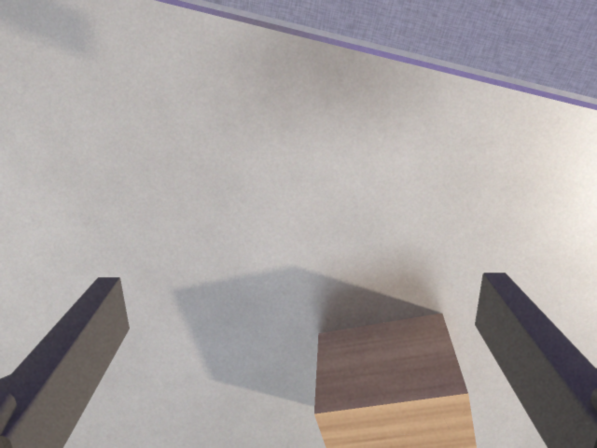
Prompt: Tell me if the surface at (136, 306) is beyond 12 cm from the camera.
Response: yes

Prompt: Need depth of the block located at (392, 387) from the camera.
Response: 20.6 cm

Prompt: Say how far the surface at (354, 157) is from the block located at (392, 387).
Response: 10.2 cm

Prompt: I'm trying to tell which is farther from the camera, the surface at (409, 297) or the surface at (310, 140).
Response: the surface at (409, 297)

Prompt: how far away is the surface at (354, 157) from the camera in this shot
Response: 20.7 cm

Prompt: Not the pixel distance, the real one: how far is the surface at (409, 297) from the surface at (343, 333)?
Response: 3.9 cm

Prompt: How far back from the lens is the surface at (517, 263)?
Response: 22.5 cm

